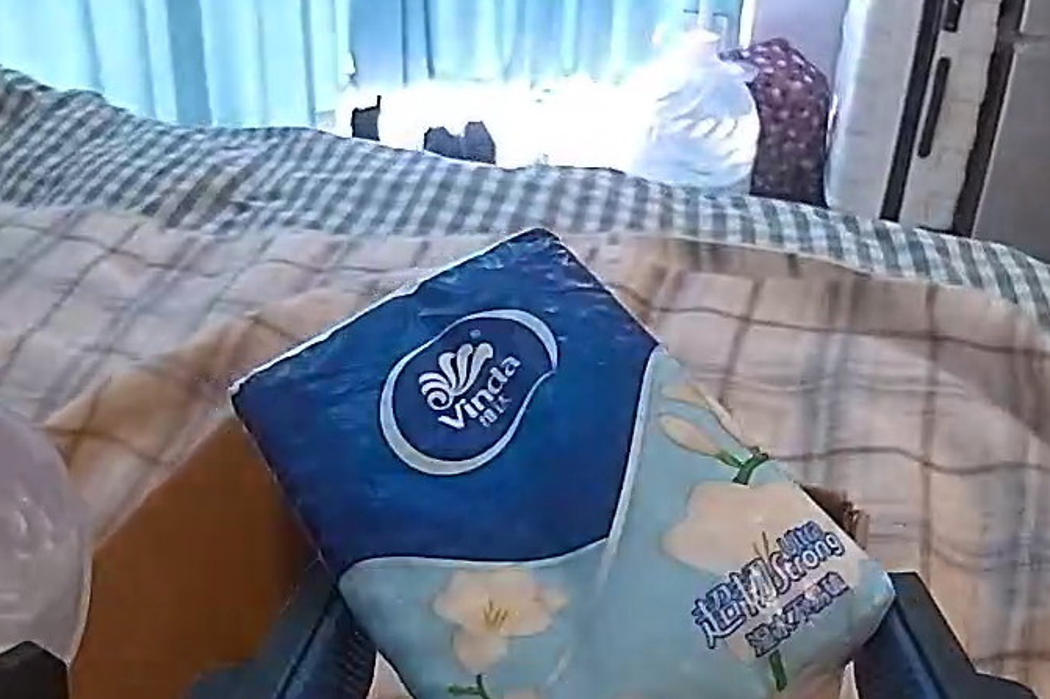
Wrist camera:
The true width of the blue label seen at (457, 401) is 2.5 cm.
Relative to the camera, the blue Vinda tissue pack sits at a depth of 10.6 cm.
